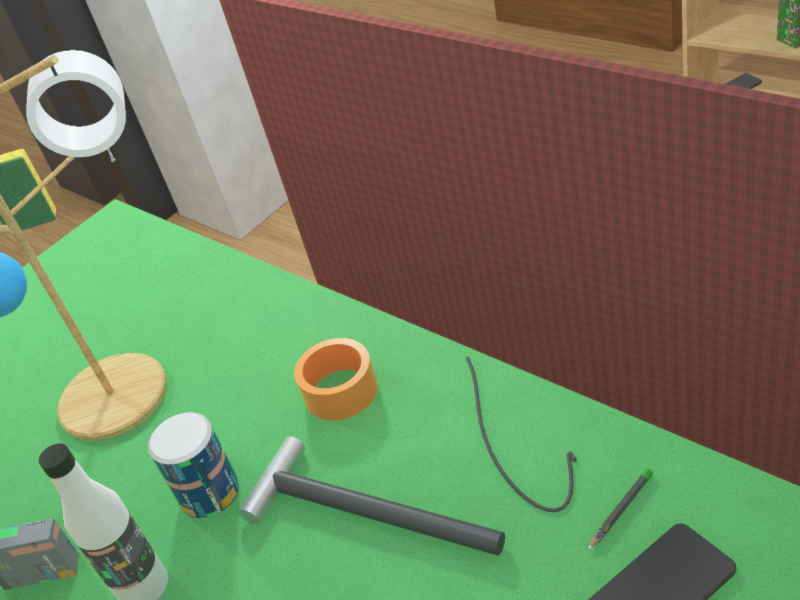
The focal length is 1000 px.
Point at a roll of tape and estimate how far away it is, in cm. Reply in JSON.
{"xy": [332, 362], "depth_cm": 128.7}
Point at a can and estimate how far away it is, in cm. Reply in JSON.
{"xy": [194, 465], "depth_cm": 110.1}
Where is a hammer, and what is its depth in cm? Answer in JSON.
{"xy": [359, 504], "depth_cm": 110.3}
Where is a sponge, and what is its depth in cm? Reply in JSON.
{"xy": [20, 186], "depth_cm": 119.2}
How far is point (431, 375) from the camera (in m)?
1.259
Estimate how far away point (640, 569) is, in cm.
99.2
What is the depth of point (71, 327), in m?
1.251
